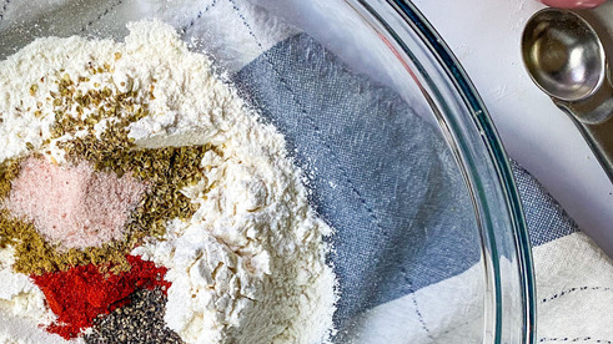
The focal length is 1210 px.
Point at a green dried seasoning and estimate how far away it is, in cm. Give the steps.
Location: (102, 158)
Edge pixels: (0, 243), (210, 146)
Span in the image = √((210 − 0)² + (243 − 146)²) = 231 px
True span ≈ 7.2 cm
Distance from the camera = focal length × true span / span in the image = 1210 × 7.2 / 231 = 37.7 cm
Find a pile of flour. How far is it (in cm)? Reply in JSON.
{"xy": [205, 258], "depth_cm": 36.6}
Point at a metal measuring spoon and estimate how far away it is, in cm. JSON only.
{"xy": [592, 104], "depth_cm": 38.5}
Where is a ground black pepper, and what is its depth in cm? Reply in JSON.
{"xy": [141, 333], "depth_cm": 37.8}
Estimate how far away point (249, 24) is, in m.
0.381
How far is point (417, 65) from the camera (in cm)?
37.4
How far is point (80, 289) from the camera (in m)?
0.373
